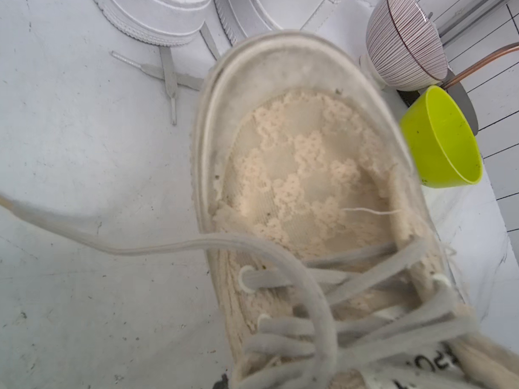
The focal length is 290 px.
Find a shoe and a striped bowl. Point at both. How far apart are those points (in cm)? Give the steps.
Shoe: at (261, 4), depth ≈ 21.2 cm
Striped bowl: at (403, 44), depth ≈ 29.7 cm
Offset in the image plane ≈ 15.9 cm
Depth offset = 29.7 - 21.2 = 8.5 cm
Straight-line distance = √(offset in the image plane² + depth offset²) = √(15.9² + 8.5²) = 18.0 cm
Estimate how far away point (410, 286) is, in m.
0.098
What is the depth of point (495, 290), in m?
0.410
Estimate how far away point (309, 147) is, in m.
0.112
